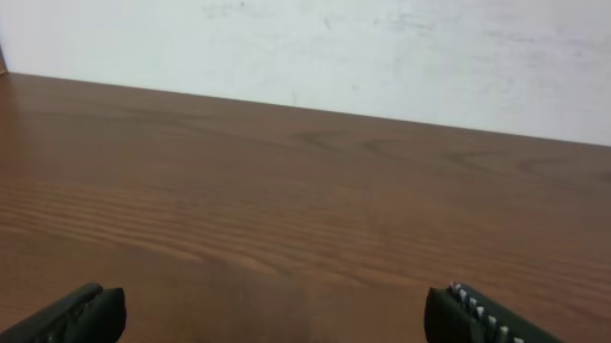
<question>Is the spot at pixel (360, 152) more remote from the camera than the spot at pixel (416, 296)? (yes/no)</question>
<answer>Yes</answer>
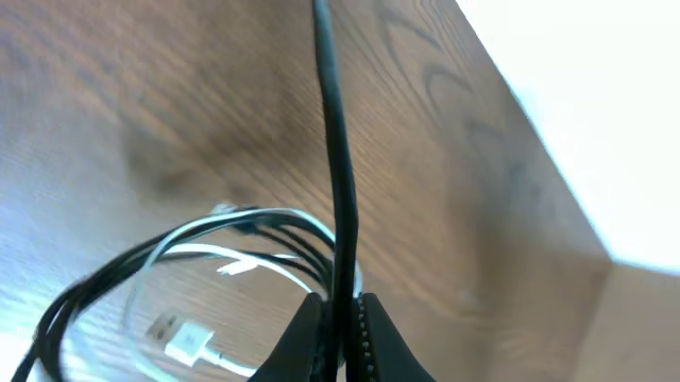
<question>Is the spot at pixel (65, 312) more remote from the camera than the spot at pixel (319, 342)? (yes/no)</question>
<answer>Yes</answer>
